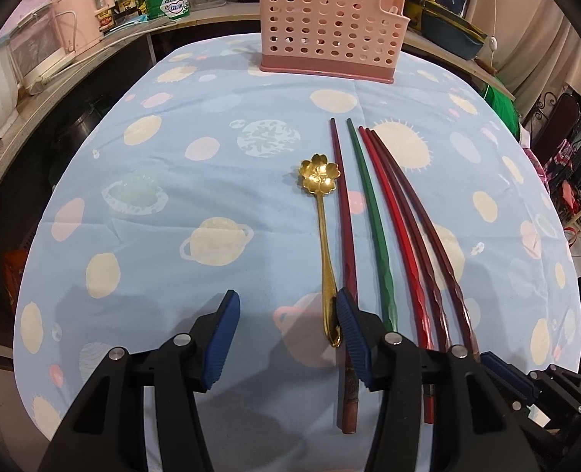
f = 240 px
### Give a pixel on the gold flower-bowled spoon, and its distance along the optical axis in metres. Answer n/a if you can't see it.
(x=323, y=248), 0.141 m

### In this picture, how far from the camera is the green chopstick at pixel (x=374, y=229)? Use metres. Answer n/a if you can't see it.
0.147

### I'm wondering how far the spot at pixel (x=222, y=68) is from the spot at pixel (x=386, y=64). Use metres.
0.225

